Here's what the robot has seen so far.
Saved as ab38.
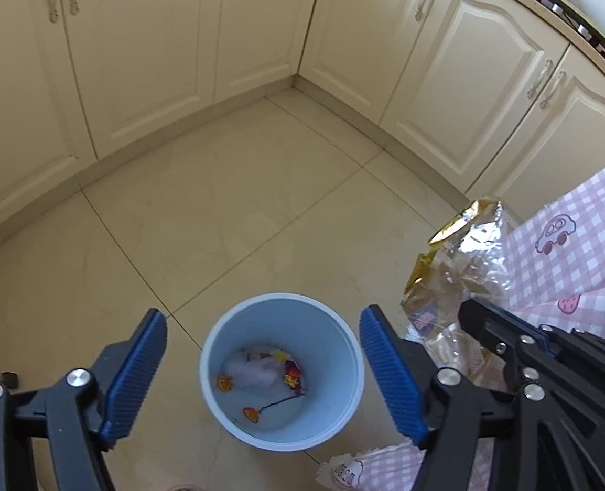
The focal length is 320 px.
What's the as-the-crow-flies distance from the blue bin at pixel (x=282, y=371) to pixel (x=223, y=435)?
About 196 millimetres.
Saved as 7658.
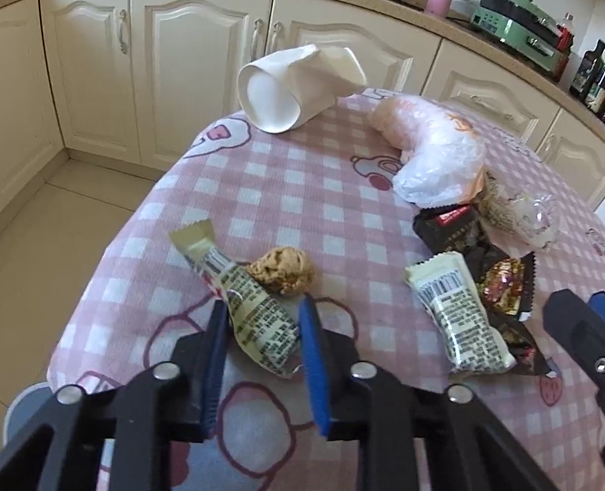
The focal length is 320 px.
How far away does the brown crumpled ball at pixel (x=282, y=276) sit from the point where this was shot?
About 135 millimetres.
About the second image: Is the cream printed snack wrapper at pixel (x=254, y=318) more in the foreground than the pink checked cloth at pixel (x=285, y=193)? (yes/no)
Yes.
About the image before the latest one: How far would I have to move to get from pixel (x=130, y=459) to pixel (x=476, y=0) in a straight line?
About 1445 millimetres.
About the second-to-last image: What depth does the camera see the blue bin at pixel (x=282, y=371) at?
About 684 millimetres.
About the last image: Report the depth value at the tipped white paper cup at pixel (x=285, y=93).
About 189 millimetres.
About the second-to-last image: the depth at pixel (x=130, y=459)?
About 507 millimetres.
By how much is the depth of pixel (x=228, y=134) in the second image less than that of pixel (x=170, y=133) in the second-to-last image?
734 millimetres.
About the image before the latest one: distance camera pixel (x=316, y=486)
About 579 millimetres.
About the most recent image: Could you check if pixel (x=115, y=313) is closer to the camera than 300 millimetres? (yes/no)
Yes.
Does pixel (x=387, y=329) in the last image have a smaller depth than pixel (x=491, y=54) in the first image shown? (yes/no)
Yes.
